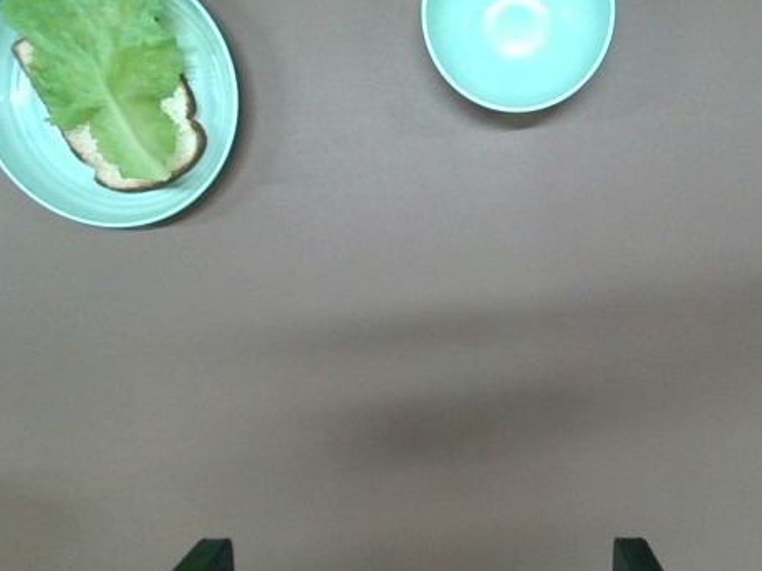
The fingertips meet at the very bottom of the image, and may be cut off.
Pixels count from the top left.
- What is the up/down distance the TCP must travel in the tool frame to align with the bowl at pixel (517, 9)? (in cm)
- Looks like 26.1 centimeters up.
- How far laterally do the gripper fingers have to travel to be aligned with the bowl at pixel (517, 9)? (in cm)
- Around 4.9 centimeters to the right.
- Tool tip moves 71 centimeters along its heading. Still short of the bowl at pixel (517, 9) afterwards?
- No.
